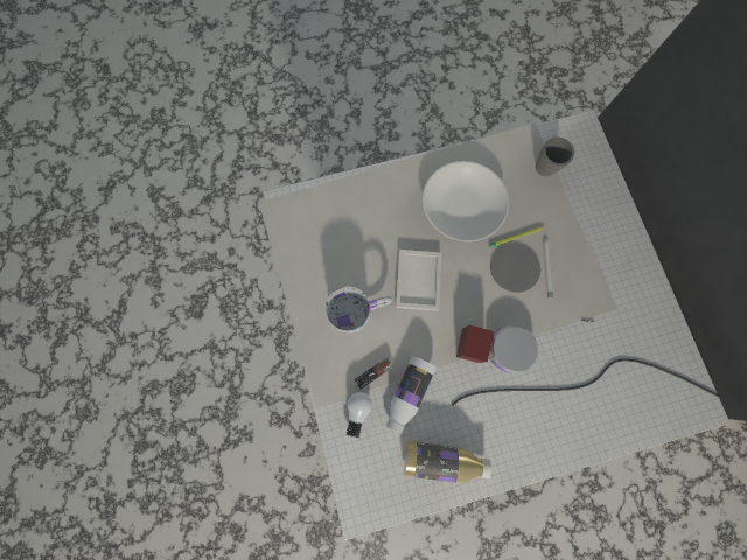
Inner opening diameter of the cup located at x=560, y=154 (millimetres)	50
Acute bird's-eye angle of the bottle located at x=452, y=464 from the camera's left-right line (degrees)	7
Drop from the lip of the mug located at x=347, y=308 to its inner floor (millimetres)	76
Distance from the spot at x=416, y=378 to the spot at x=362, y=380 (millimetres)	96
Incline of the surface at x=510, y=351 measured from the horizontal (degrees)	0
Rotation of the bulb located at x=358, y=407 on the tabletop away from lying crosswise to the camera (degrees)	77
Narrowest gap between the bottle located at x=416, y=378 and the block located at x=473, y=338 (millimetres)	45
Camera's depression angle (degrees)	77
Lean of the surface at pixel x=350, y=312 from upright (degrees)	90
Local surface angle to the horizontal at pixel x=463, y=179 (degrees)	33
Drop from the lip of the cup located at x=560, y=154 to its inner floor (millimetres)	60
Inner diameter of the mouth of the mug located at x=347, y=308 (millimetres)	74
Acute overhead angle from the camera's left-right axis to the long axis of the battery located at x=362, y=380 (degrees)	34
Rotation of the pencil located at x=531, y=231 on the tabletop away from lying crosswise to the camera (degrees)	20
